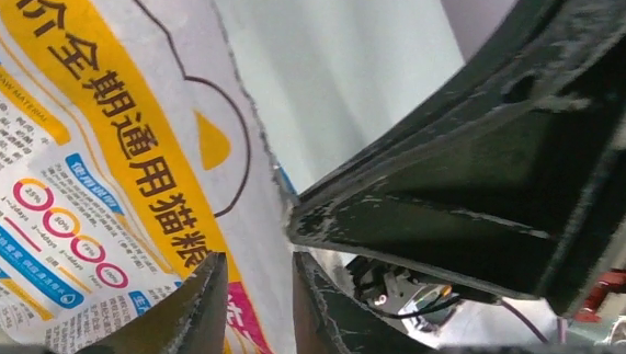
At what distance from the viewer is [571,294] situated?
14.1 cm

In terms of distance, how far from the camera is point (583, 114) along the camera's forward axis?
0.134m

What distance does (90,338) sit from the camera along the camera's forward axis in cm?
22.8

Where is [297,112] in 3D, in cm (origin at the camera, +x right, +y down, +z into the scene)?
(-1.8, -6.8, 51.1)

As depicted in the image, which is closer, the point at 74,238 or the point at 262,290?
the point at 262,290

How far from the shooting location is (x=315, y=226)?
0.156 meters

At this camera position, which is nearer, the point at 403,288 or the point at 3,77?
the point at 3,77

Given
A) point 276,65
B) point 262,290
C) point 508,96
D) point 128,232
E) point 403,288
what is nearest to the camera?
point 508,96

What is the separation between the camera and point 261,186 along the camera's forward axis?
17.0 centimetres

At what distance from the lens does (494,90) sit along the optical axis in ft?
0.449

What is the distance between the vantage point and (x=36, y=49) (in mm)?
165

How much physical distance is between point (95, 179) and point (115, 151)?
0.022 m

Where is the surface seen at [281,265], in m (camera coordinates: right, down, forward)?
(-0.013, 0.034, 0.179)

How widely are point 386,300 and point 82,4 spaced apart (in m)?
0.479

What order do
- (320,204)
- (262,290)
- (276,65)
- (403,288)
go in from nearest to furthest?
(320,204), (262,290), (276,65), (403,288)

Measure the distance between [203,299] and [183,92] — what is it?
8.9 cm

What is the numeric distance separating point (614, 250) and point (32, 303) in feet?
0.853

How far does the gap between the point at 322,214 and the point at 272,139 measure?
0.339 meters

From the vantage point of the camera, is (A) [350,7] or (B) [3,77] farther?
(A) [350,7]

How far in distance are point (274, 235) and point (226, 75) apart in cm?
6.0

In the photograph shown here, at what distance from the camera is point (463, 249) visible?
16.0 cm

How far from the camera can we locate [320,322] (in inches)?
3.50

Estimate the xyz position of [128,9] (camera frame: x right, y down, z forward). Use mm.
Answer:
(-62, -56, 155)
